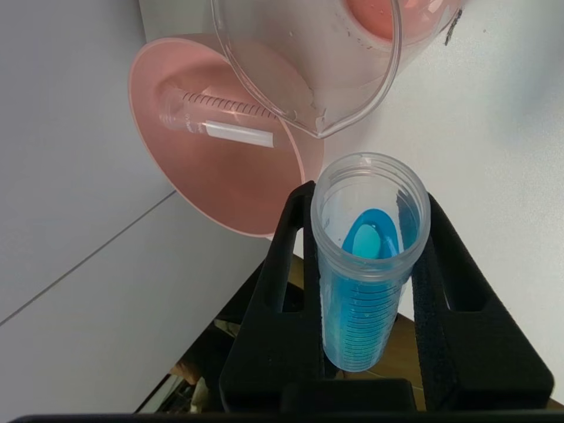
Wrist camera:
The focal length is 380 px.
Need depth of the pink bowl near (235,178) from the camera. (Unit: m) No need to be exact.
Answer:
0.33m
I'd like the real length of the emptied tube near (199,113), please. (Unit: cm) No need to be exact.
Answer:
9cm
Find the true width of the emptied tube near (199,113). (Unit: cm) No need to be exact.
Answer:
3cm
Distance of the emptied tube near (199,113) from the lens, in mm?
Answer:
275mm
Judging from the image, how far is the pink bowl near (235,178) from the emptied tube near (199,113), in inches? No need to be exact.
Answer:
3in
